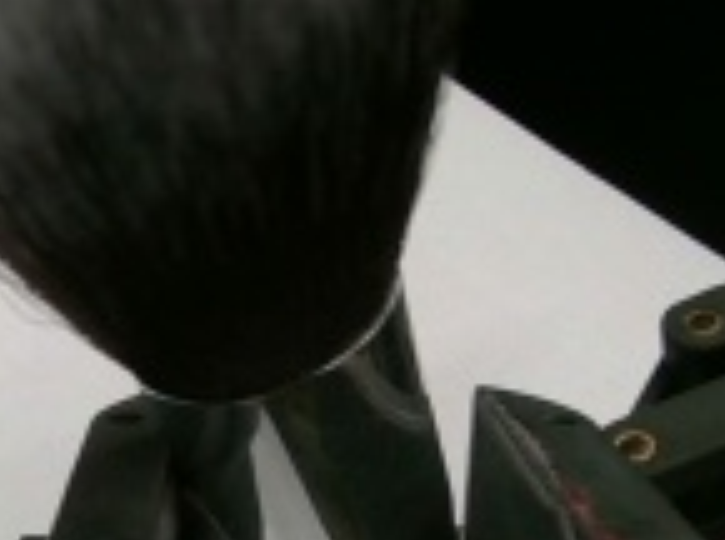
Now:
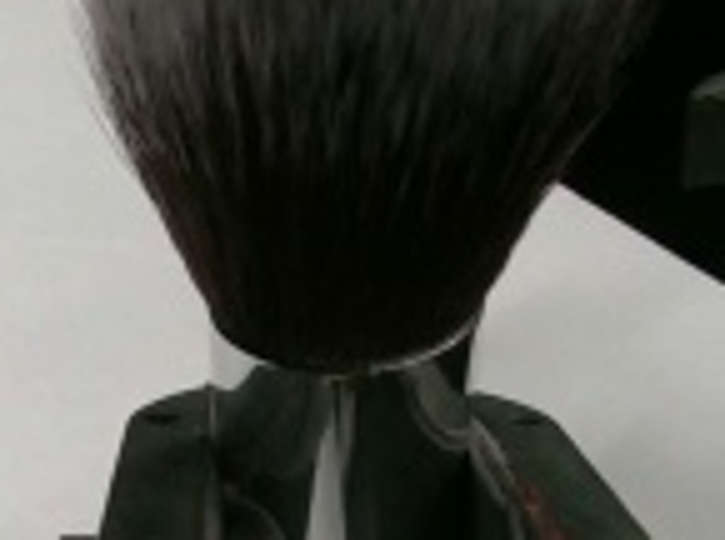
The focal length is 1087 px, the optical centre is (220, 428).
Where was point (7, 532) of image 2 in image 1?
out of view
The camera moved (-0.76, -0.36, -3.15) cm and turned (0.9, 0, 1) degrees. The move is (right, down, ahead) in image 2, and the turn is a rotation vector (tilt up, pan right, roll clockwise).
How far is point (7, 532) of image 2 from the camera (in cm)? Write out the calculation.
Match in image 1: out of view, so can't triangulate
Depth by eye ≈ 27.0 cm
